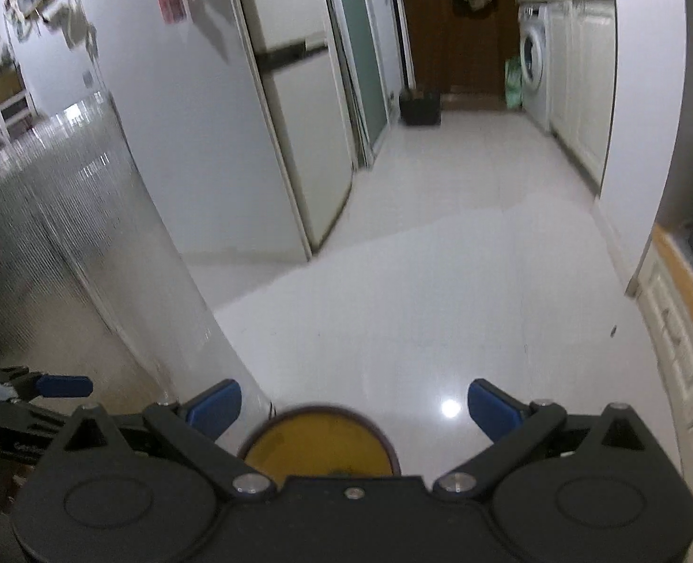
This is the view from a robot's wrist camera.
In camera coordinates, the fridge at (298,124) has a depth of one hundred centimetres.
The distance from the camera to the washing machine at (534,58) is one hundred fifty-five centimetres.
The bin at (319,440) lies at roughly fifty-six centimetres from the camera.
